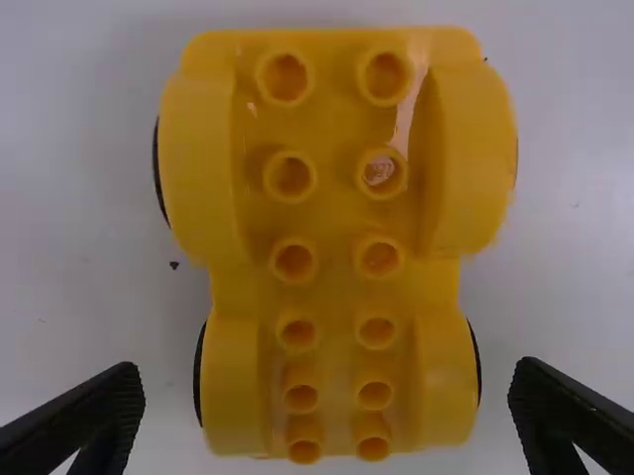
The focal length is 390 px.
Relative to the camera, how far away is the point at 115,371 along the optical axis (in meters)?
0.085

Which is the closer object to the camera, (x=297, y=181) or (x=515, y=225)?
(x=297, y=181)

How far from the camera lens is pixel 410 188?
0.229 ft

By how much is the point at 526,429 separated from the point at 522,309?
0.032m

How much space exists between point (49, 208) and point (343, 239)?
0.072m

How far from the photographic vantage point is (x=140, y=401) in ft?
0.309

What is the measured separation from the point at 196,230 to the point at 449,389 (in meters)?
0.057

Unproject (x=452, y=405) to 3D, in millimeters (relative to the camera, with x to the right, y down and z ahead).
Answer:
(25, 33, 76)

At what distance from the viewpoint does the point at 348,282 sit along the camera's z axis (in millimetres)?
77

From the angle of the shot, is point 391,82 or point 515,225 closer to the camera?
point 391,82

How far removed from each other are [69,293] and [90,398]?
3.6cm

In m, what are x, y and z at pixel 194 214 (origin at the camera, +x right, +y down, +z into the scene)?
(-0.021, -0.004, 0.063)

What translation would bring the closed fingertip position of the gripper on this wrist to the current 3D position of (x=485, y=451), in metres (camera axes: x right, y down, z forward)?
(0.052, 0.035, 0.031)

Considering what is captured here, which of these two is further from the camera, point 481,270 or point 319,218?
point 481,270

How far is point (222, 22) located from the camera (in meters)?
0.079

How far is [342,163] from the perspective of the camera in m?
0.068

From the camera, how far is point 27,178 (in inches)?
3.48

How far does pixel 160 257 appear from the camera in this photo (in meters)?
0.097

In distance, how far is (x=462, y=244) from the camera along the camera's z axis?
0.068 metres

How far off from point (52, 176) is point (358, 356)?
81 millimetres

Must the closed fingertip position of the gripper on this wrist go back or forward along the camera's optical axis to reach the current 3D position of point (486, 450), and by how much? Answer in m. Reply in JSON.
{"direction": "forward", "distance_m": 0.030}

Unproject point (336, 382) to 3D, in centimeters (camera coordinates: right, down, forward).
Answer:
(0.2, 3.1, 8.4)

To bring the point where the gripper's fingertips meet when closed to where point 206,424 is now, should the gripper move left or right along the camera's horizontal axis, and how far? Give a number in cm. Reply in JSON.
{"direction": "left", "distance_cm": 2.4}

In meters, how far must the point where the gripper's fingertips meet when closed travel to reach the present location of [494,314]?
0.050

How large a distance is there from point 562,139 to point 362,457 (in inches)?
3.47
